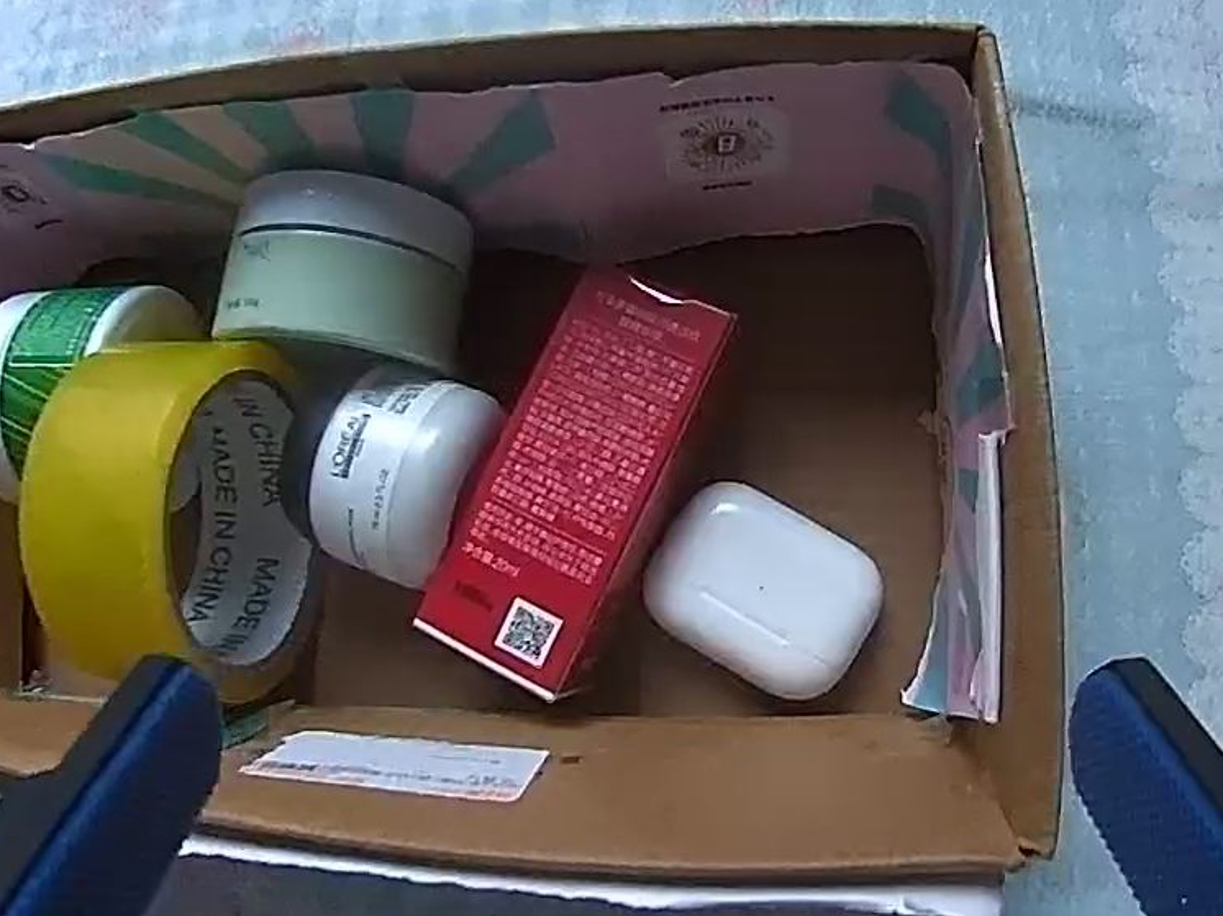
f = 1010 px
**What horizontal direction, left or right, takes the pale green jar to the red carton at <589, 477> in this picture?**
Right

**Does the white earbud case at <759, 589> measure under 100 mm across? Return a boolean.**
True

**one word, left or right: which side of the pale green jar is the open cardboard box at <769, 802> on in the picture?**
Right

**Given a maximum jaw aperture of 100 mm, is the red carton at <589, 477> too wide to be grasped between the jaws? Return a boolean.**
False

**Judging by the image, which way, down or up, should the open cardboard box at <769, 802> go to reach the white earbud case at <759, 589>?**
Up

